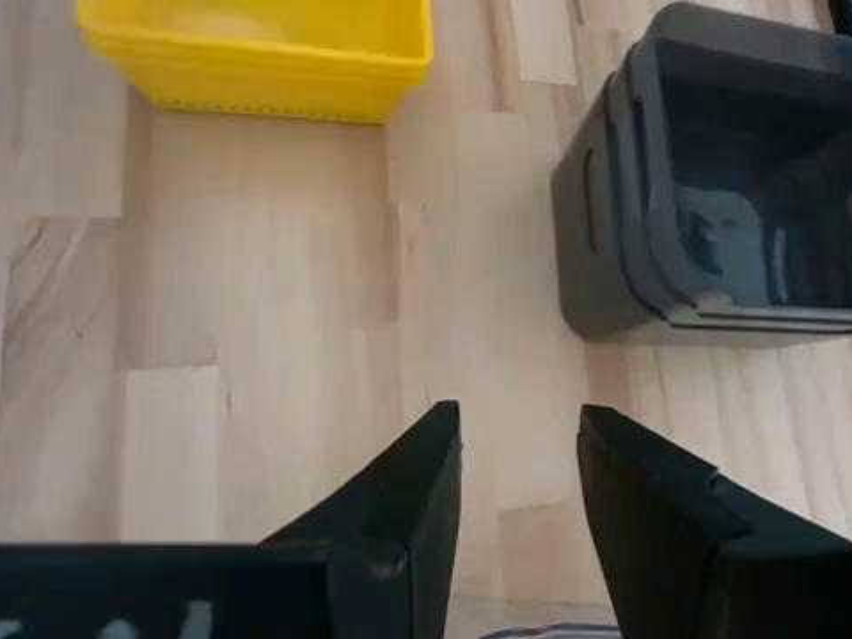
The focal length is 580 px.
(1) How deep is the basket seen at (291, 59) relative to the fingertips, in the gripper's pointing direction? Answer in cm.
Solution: 19.3
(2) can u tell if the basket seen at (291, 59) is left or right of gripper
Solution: left
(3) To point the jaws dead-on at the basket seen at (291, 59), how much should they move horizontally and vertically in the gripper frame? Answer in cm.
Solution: left: 9.3, up: 7.7
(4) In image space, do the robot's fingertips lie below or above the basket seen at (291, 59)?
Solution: below
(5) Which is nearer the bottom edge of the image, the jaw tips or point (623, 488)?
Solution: point (623, 488)
